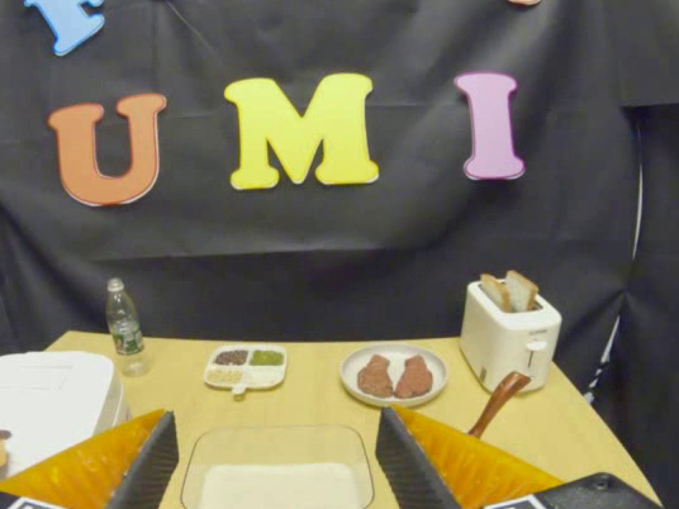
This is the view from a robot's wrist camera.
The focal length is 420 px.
[request] How far is the point at 333,239 from where the picture was taken?
[A] 47.6 cm [B] 215.8 cm [C] 101.4 cm [D] 459.4 cm
[reply] C
[request] Depth estimate for the point at 550,128, please.
[A] 67.9 cm [B] 97.0 cm
[reply] B
[request] Ranking the point at 132,279 and the point at 310,384 by distance from the camera, which comes out farther?
[A] the point at 132,279 [B] the point at 310,384
[reply] A
[request] What's the z-distance of the point at 299,12 from the camera?
[A] 20.3 cm [B] 180.0 cm [C] 86.9 cm [D] 42.0 cm
[reply] C
[request] depth from camera for the point at 514,234
[A] 103.1 cm [B] 218.8 cm
[reply] A
[request] please estimate depth for the point at 89,247
[A] 42.3 cm [B] 430.7 cm [C] 91.7 cm [D] 198.7 cm
[reply] C
